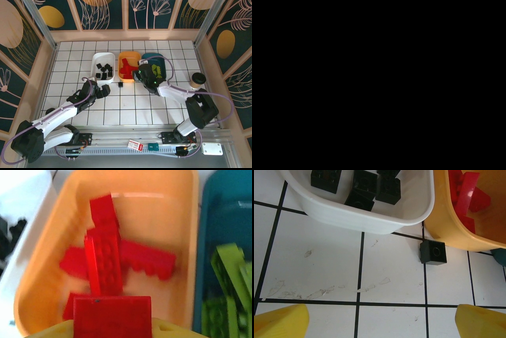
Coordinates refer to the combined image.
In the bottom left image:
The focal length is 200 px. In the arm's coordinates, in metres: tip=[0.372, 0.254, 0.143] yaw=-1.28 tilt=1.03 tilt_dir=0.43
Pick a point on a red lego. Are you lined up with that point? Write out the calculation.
Red lego: pixel (112, 320)
Where the gripper would land if lowered straight down: (111, 330)
Gap right in the image: about 0.007 m
Gap up in the image: about -0.002 m
Image right, in the arm's axes = (cos(yaw), sin(yaw)) = (cos(-1.28), sin(-1.28)) = (0.287, -0.958)
Image up, in the arm's axes = (-sin(yaw), cos(yaw)) = (0.958, 0.287)
Move = gap right * image right + gap up * image up = 0.007 * (0.287, -0.958) + (-0.002) * (0.958, 0.287) = (0.000, -0.007) m
Target = tip + move = (0.372, 0.254) + (0.000, -0.007) = (0.372, 0.247) m
Length of the move = sqrt(0.000^2 + (-0.007)^2) = 0.007 m
Lined up (within 0.02 m)? 0.007 < 0.02, so yes
